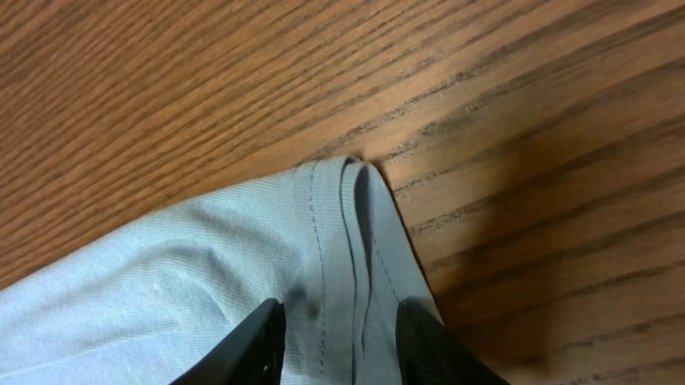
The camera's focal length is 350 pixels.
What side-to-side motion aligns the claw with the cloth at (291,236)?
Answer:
left 1.5 centimeters
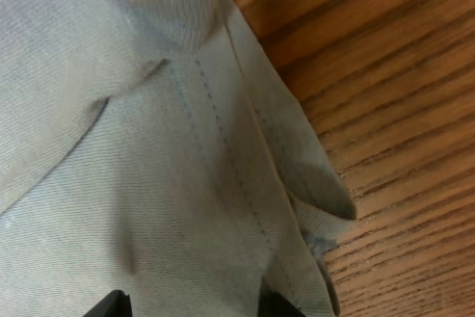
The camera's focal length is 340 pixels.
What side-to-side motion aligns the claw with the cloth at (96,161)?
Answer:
left 2.8 centimeters
